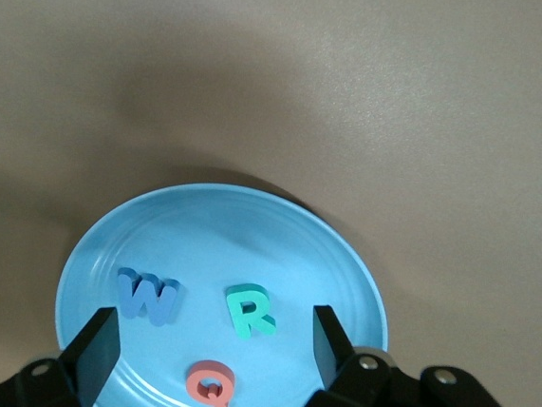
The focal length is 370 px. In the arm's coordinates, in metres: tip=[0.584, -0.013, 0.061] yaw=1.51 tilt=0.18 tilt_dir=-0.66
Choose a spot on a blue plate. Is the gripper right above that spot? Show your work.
Blue plate: pixel (214, 238)
Spot straight below the gripper: (231, 252)
Error right in the image ≈ -0.011 m
Error up in the image ≈ 0.008 m
Image right, in the arm's axes = (cos(yaw), sin(yaw)) = (cos(1.51), sin(1.51)) = (0.061, 0.998)
Image up, in the arm's axes = (-sin(yaw), cos(yaw)) = (-0.998, 0.061)
Move = error right · image right + error up · image up = -0.011 · (0.061, 0.998) + 0.008 · (-0.998, 0.061) = (-0.009, -0.010) m
New position = tip + move = (0.584, -0.013) + (-0.009, -0.010) = (0.575, -0.023) m
Length of the move = √((-0.009)² + (-0.010)²) = 0.013 m
Lined up (within 0.02 m)? 0.013 < 0.02, so yes
